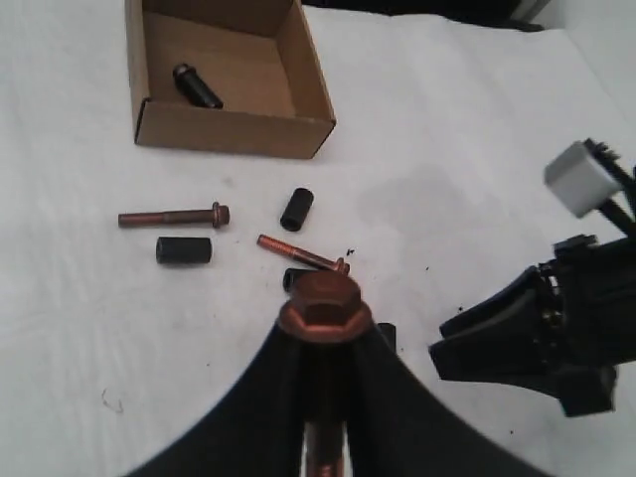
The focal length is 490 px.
1. Depth check: is the bolt at x=324, y=297 in front of the point at x=212, y=369 from the camera's point of view? Answer yes or no.
yes
2. how far the bolt at x=324, y=297 from the point at x=537, y=180
[cm] Roughly is fine. Answer in a sentence.
I'd say 55 cm.
3. Ranking the point at x=122, y=71 and the point at x=195, y=243 by distance from the camera, which comes out farther? Tell me briefly.
Looks like the point at x=122, y=71.
4. Need depth of the point at x=537, y=180 from the camera. [cm] Roughly is fine. Tell me briefly.
Estimated at 58 cm.
5. Which is farther away in this picture, the point at x=405, y=437 or the point at x=92, y=101? Answer in a sentence.
It's the point at x=92, y=101.
6. From this vantage point, how far off is the point at x=265, y=227 in cm? Roughly is fine. Answer in a sentence.
The point at x=265, y=227 sits about 38 cm away.
